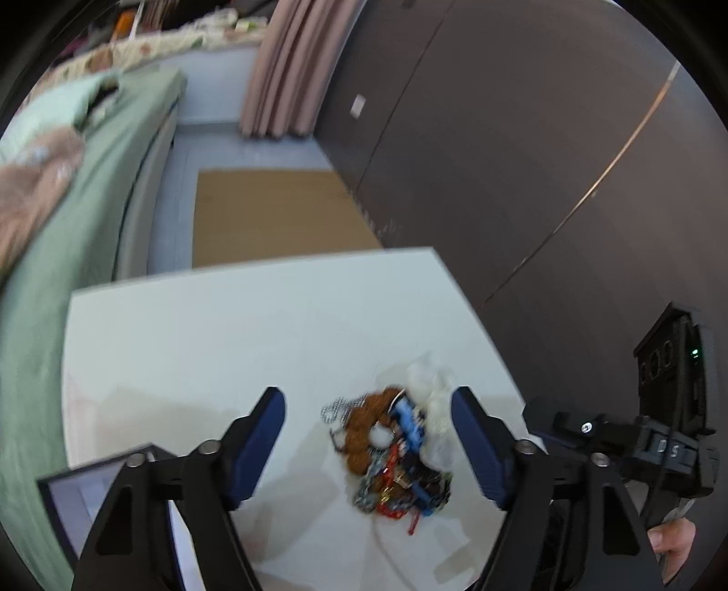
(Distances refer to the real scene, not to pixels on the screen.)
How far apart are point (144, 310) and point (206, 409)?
0.106 meters

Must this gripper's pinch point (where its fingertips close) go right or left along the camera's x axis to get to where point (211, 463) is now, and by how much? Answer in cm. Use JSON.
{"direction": "left", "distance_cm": 4.3}

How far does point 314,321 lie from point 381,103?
3.466 feet

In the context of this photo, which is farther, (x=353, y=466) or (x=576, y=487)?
(x=353, y=466)

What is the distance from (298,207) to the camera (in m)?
1.015

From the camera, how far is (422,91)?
70.0 cm

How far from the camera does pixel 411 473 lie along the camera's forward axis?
17.8cm

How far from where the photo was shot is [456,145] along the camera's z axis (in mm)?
665

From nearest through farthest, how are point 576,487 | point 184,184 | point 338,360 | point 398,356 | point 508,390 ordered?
point 576,487
point 338,360
point 398,356
point 508,390
point 184,184

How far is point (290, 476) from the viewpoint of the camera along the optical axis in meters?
0.170

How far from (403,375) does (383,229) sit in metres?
0.862

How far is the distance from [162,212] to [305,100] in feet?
3.096

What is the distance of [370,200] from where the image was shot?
41.75 inches

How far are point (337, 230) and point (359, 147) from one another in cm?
41.8

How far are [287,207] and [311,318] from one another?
89.6cm

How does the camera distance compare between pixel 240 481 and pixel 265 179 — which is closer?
pixel 240 481

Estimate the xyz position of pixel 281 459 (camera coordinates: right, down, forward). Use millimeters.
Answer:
(-61, 103, 176)

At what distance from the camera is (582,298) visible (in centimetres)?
46.6

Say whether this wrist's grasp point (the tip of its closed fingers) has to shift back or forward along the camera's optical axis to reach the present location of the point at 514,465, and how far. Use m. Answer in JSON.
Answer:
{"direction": "back", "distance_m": 0.067}

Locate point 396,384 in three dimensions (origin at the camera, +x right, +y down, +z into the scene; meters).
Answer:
(0.027, 0.061, 0.244)

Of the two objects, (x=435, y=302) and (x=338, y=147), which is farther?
(x=338, y=147)

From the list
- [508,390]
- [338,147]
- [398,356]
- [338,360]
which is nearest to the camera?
[338,360]

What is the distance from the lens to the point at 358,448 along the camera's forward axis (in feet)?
0.610

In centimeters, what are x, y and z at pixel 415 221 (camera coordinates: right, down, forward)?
(16.0, -31.1, 87.5)

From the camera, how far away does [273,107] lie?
1075 millimetres

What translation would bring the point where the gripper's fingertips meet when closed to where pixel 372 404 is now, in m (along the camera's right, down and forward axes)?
(0.005, 0.033, 0.077)

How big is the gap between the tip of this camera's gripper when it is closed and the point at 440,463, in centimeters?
9.1
